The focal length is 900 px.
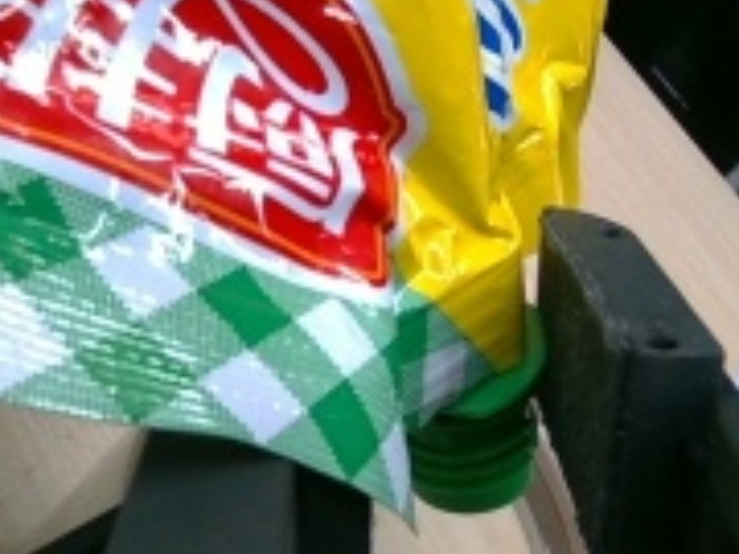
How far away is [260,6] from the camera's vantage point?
0.241ft

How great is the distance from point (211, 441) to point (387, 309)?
0.071ft

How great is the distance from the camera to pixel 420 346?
0.299 ft

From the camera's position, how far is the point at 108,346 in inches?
2.51

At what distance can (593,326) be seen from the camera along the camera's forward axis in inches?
3.33

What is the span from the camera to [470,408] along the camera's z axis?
0.098m

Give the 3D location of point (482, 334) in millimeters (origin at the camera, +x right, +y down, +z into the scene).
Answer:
(12, 6, 96)

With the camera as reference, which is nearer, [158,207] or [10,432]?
[158,207]

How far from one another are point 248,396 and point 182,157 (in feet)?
0.063

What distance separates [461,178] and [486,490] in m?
0.041

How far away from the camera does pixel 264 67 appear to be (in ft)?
0.244

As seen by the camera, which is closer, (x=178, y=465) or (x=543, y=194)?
(x=178, y=465)

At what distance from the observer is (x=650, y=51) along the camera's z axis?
1789mm

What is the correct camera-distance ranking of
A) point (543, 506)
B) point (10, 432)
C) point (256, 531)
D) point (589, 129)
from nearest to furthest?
point (256, 531)
point (543, 506)
point (10, 432)
point (589, 129)

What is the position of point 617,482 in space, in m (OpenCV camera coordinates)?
(0.022, 0.018, 0.081)

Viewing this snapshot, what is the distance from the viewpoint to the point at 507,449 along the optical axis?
10.6 cm

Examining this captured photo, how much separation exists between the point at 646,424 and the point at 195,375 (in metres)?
0.039

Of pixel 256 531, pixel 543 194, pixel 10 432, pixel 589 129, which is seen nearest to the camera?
pixel 256 531

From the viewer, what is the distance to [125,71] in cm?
6.6

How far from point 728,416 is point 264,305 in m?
0.039

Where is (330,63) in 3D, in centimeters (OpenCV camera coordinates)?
(-0.3, -1.9, 7.9)

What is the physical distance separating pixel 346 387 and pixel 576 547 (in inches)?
3.19

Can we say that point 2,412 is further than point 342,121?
Yes
